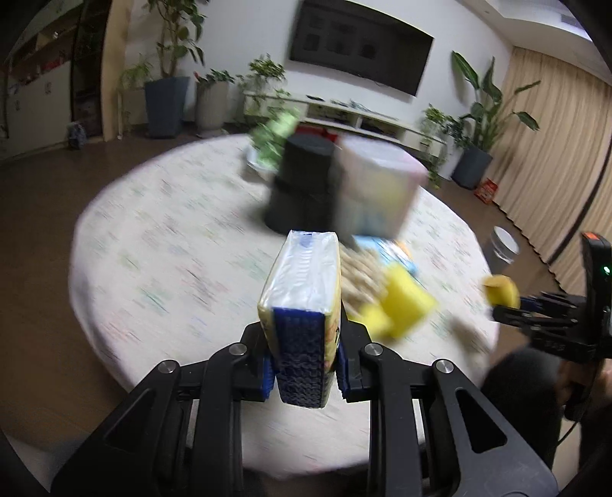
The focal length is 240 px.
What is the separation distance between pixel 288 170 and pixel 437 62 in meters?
2.70

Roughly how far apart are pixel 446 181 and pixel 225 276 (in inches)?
108.07

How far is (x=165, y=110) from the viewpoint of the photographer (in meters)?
1.44

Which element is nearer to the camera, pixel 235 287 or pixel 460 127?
pixel 235 287

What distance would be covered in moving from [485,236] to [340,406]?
6.539 feet

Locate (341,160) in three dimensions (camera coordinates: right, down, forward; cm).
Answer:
(4.5, -9.8, 26.2)

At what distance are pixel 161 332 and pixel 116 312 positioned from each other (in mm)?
52

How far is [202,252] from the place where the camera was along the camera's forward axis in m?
0.23

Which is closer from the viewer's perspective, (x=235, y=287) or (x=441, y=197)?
(x=235, y=287)

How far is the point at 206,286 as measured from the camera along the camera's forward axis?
20.4 centimetres

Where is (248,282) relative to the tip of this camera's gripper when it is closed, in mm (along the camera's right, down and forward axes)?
(-52, 2, 89)

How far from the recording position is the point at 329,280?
0.07 m

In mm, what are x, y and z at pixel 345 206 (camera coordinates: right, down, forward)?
(50, -46, 281)

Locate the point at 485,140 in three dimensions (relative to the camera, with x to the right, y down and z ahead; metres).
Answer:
(2.083, -1.186, 1.897)

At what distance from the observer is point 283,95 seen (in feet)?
5.30

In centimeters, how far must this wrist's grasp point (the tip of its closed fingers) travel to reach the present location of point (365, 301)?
6.6

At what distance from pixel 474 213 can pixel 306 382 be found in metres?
2.37

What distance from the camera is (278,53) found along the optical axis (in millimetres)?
1577

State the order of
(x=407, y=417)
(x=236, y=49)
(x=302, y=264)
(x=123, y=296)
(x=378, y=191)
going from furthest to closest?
(x=236, y=49) > (x=378, y=191) > (x=123, y=296) > (x=302, y=264) > (x=407, y=417)

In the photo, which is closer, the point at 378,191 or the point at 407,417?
the point at 407,417

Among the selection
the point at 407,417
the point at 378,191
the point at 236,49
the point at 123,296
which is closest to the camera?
the point at 407,417

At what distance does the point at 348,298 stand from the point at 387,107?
247.8 cm

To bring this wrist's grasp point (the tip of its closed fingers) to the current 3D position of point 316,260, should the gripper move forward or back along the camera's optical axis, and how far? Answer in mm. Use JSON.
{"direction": "back", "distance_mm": 46}

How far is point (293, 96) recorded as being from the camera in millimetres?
1699

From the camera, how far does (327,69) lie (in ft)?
5.70

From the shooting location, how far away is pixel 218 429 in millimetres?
42

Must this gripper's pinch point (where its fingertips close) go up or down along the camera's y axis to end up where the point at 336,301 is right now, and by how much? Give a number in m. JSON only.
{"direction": "up", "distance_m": 0.018}
